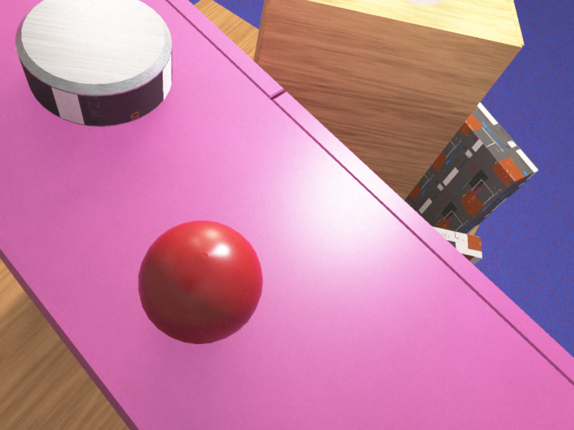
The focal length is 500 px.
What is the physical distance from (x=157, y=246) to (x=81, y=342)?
6.5cm

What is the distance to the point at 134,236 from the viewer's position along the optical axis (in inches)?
10.46

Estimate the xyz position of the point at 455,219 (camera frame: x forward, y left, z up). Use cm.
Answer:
(89.0, -30.1, -0.8)

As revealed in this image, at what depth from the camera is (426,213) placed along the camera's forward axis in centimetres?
95.3

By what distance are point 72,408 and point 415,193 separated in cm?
69.3

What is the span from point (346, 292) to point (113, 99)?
0.167 metres

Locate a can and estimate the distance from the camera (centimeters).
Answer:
(96,59), 27.4 centimeters

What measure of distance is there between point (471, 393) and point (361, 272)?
0.276ft

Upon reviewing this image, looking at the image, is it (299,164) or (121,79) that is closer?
(121,79)

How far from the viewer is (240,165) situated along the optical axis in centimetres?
30.1

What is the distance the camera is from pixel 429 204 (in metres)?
0.937

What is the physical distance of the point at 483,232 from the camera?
2100 mm

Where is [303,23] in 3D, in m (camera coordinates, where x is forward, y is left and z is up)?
(0.520, -0.018, 0.201)

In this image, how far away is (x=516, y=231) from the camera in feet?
7.010

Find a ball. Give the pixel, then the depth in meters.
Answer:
(200,282), 0.203 meters

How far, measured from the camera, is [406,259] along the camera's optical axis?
291 mm

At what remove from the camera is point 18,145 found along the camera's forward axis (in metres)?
0.279

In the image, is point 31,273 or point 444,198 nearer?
point 31,273
